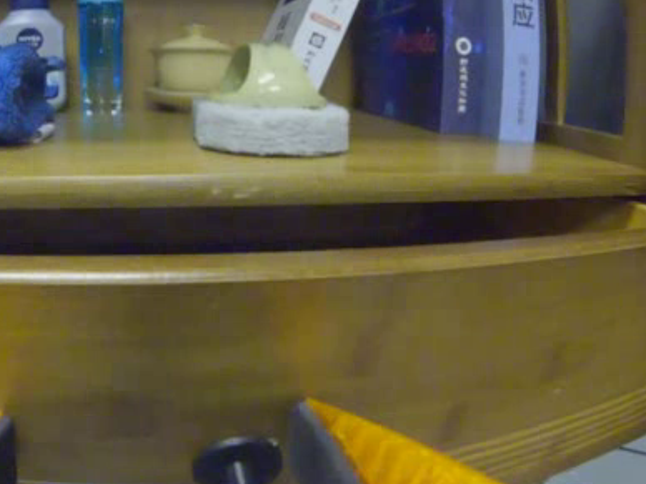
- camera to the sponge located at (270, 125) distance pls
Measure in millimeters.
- The camera is 239 millimeters from the sponge located at (270, 125).
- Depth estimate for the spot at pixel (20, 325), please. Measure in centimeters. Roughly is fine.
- About 12 centimeters from the camera.
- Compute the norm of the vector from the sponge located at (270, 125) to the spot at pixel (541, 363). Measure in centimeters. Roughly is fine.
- They're about 16 centimeters apart.
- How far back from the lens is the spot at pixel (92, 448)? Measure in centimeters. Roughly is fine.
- Its depth is about 14 centimeters.
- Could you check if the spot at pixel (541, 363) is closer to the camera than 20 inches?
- Yes
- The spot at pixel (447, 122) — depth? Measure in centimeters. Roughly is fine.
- Its depth is about 38 centimeters.
